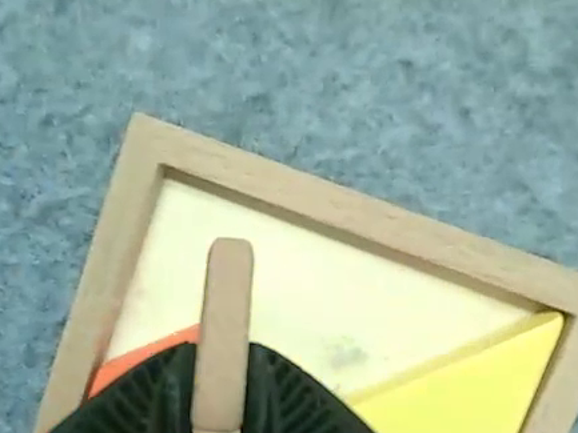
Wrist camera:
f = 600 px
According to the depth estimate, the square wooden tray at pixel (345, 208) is 14.0 cm from the camera.
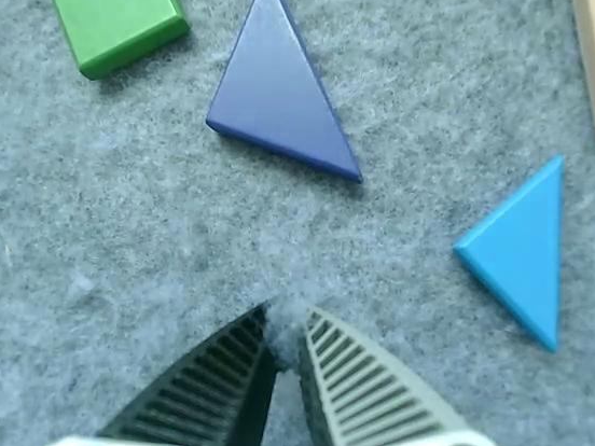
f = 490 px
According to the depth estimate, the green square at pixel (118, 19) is 14.4 cm from the camera.
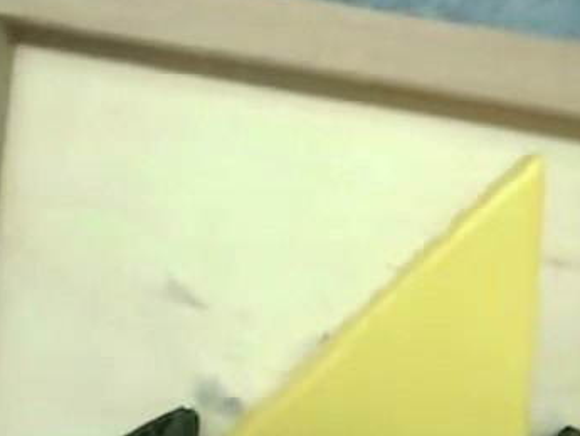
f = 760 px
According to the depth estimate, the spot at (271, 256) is 12.1 cm from the camera.
